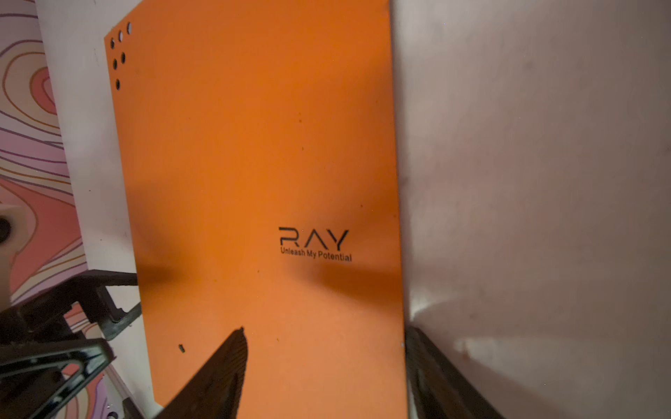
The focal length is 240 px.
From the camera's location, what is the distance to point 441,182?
8.1cm

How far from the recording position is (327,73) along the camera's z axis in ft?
0.315

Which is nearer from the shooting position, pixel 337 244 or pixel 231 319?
pixel 337 244

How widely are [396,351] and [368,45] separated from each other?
11.3 cm

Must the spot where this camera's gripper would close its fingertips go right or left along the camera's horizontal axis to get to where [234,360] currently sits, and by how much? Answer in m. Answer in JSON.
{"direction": "left", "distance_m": 0.030}

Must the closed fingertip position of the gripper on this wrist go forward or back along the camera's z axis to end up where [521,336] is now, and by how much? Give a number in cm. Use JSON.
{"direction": "back", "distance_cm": 2.0}

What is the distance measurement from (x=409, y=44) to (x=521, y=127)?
0.141ft

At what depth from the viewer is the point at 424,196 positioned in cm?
8.4

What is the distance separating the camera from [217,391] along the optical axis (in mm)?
69

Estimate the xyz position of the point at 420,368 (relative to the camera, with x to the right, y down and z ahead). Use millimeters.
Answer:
(33, 51, 80)

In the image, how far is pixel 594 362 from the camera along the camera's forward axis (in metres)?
0.065

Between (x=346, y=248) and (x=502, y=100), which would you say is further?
(x=346, y=248)

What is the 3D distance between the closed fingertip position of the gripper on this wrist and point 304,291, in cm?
2.9

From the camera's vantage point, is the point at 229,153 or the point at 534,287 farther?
the point at 229,153

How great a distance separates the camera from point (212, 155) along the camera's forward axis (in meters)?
0.145

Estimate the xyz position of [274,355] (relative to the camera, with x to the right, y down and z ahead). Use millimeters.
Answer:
(-29, 82, 140)

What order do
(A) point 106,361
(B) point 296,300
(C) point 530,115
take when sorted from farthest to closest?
(A) point 106,361 → (B) point 296,300 → (C) point 530,115

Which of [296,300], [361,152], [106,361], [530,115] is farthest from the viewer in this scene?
[106,361]

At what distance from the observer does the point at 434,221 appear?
8.4cm

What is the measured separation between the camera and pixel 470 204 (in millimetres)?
76

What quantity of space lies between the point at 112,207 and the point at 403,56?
0.394 meters

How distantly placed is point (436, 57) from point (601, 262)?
71mm

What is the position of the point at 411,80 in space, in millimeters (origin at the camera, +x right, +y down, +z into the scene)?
(30, -42, 81)

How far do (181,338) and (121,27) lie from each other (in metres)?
0.247

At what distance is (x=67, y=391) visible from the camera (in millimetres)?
148

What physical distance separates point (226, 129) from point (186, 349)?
17.7cm

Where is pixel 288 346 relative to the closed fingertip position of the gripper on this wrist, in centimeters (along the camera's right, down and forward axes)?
(-1.9, 2.2, 3.8)
